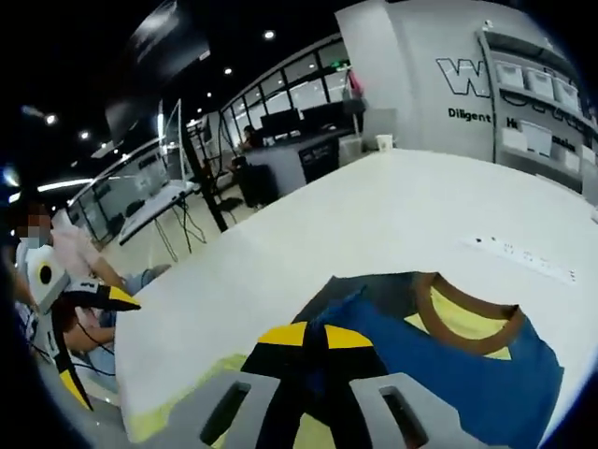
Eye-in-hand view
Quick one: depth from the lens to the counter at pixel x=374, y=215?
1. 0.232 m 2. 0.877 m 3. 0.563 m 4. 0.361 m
4.

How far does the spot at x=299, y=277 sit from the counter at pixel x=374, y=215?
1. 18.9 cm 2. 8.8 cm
1.

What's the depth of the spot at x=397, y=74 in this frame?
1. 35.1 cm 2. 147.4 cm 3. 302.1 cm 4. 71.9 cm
2.

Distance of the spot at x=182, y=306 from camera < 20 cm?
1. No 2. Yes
1.

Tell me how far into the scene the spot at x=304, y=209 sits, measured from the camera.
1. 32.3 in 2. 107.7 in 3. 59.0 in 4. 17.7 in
4.

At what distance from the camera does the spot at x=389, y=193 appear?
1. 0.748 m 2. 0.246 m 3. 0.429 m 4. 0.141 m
3.

